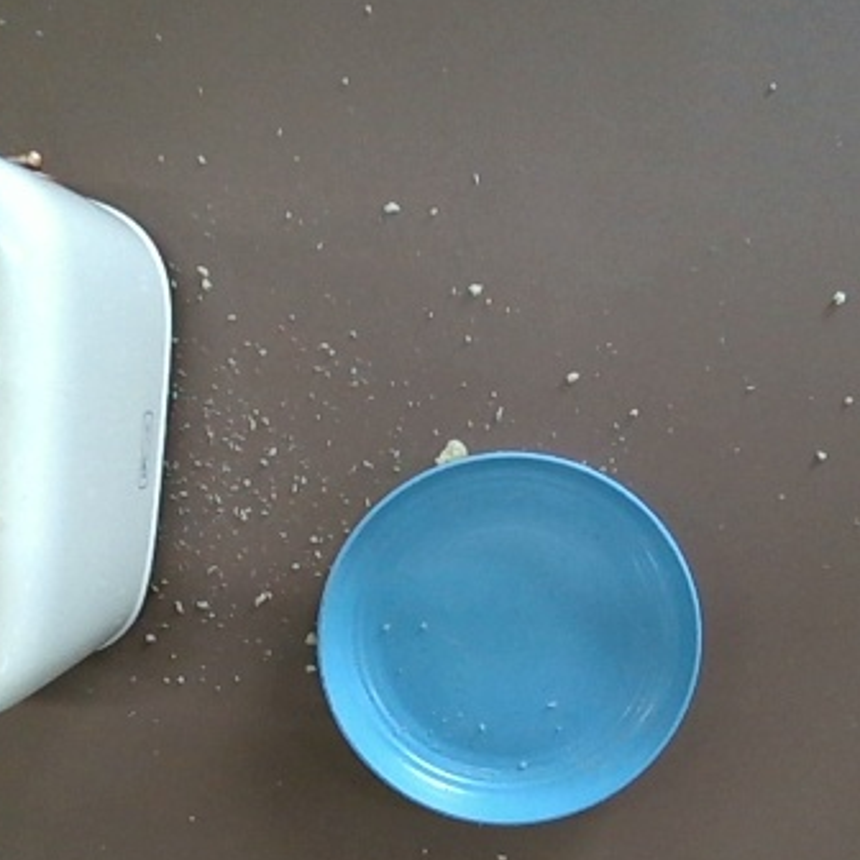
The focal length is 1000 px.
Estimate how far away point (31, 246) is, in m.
0.353
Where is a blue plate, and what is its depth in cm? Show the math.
Position in the image: (510, 615)
Endpoints: (318, 638), (700, 638)
Size in pixels = 700 - 318 = 382 px
Actual size ≈ 19.6 cm
Distance = focal length * actual size / size in pixels = 1000 * 19.6 / 382 = 51.3 cm
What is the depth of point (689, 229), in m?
0.496
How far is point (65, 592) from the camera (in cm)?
40.4
